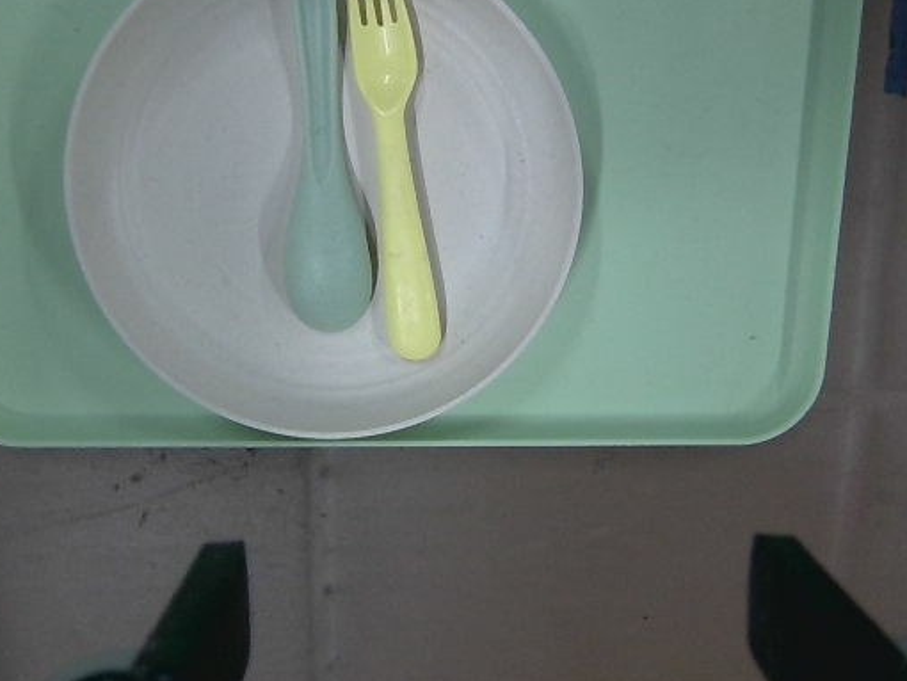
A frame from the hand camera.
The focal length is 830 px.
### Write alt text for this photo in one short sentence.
A yellow fork and a blue-green utensil rest on a pale round plate on a light green tray.

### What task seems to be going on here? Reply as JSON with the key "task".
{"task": "arranging or clearing tableware on a tray"}

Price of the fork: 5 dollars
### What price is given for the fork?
5 dollars

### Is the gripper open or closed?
It is open.

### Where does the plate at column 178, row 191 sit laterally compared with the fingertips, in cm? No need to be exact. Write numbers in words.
Twelve centimetres left.

